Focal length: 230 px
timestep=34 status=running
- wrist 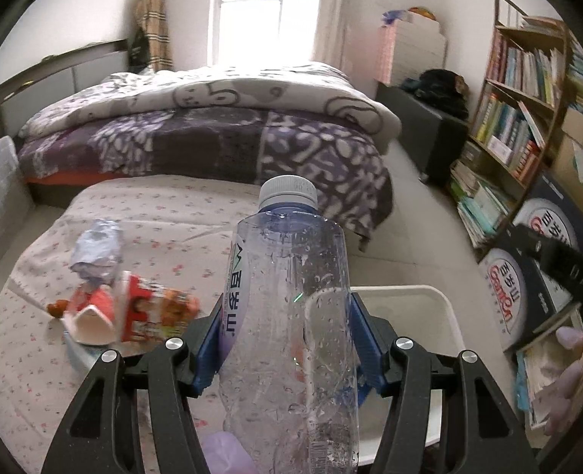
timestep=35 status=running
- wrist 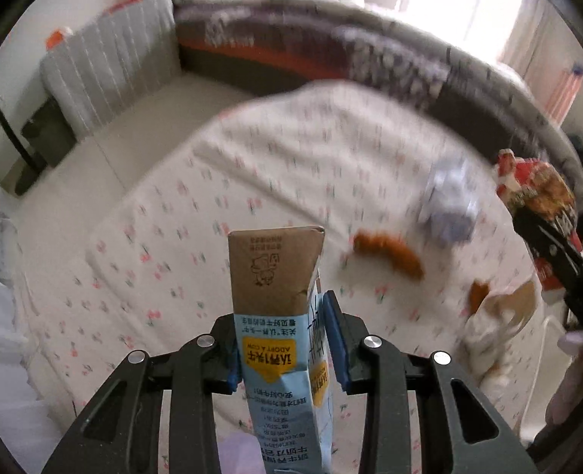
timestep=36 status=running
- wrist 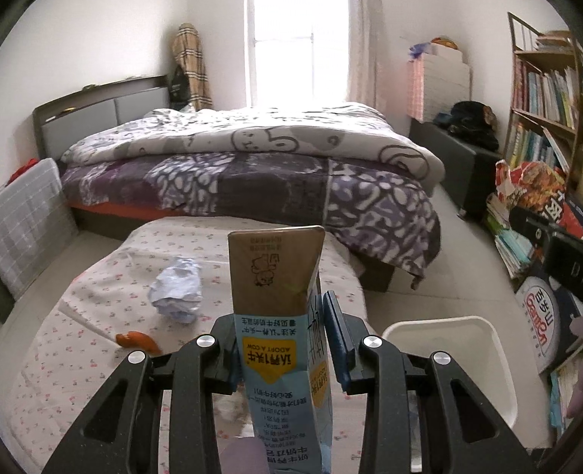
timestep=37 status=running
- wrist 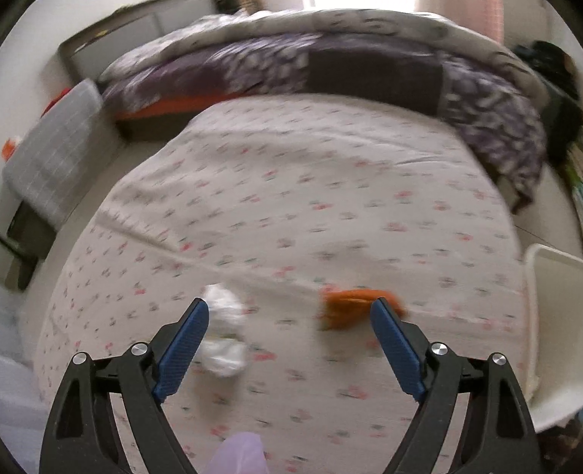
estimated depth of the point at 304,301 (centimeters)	18.8
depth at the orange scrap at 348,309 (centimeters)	16.3
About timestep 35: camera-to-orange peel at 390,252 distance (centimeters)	22.2
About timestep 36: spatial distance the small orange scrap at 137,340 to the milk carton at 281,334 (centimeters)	31.1
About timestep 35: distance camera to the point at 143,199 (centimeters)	24.0
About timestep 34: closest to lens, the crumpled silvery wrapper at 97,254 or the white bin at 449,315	crumpled silvery wrapper
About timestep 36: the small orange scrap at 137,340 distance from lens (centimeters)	26.0
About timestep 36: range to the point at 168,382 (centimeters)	6.0
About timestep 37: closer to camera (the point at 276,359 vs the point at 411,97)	point at 276,359
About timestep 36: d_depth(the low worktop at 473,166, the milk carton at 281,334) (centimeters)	77.2
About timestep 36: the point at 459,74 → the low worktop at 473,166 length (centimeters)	118.5
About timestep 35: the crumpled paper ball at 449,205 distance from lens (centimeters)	20.1
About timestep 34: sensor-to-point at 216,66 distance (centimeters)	135.0
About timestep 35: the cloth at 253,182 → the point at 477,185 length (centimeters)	35.1
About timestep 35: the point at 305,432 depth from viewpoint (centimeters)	6.8
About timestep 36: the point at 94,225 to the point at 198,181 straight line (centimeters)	90.1
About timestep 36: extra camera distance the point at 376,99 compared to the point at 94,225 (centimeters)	98.6
